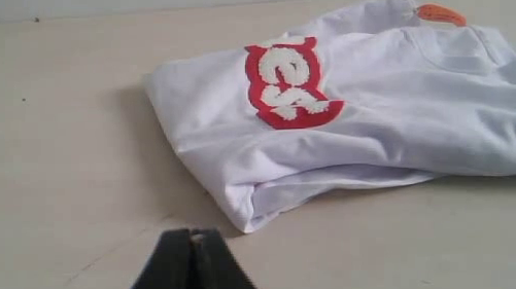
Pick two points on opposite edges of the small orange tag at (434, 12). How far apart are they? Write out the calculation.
Real span ≈ 4.7 cm
Opposite edges: (417, 9), (465, 19)
Span in the image = √((465 − 417)² + (19 − 9)²) = 49 px
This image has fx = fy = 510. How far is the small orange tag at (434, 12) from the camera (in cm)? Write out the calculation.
Depth = focal length × real span / span in the image = 510 × 4.7 / 49 = 48.9 cm
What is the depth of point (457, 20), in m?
0.506
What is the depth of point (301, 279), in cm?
31.2
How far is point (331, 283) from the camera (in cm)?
30.8
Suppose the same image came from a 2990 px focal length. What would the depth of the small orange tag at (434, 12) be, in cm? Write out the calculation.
Depth = focal length × real span / span in the image = 2990 × 4.7 / 49 = 286.8 cm
